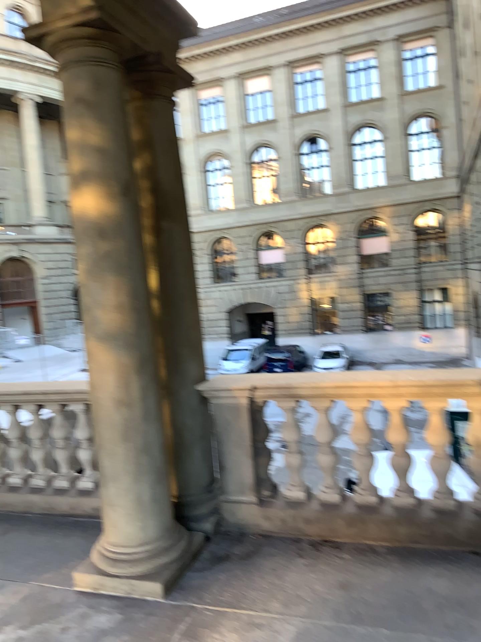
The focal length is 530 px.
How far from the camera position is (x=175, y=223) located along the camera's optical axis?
11.7ft

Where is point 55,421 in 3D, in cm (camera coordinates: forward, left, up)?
(409, 142, -82)

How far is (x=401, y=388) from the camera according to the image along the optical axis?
10.3ft

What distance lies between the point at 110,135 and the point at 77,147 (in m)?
0.19

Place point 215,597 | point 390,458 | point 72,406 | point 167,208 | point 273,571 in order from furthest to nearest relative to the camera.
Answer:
point 72,406 > point 167,208 > point 390,458 > point 273,571 > point 215,597

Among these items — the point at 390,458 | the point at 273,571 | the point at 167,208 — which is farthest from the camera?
the point at 167,208

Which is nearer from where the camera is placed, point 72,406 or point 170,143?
point 170,143

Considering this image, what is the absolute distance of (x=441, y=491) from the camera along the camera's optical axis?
3.20 metres

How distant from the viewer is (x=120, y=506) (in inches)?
118

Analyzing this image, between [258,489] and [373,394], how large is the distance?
1047 mm

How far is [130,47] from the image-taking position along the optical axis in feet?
10.0

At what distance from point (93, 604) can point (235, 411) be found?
4.40 feet

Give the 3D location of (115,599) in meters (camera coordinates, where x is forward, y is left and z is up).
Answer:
(2.86, 0.67, -1.53)

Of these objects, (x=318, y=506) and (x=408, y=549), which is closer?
(x=408, y=549)

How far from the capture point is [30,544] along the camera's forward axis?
361 cm

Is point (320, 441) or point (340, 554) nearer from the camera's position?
point (340, 554)

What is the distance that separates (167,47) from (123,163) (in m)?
1.00

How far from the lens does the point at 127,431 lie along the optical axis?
117 inches

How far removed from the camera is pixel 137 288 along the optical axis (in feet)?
9.88

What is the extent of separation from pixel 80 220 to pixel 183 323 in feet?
3.34

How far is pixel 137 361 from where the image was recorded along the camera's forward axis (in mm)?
2994

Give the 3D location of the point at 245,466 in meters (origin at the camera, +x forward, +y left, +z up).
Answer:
(3.52, -0.04, -1.01)

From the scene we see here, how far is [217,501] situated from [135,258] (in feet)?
5.76
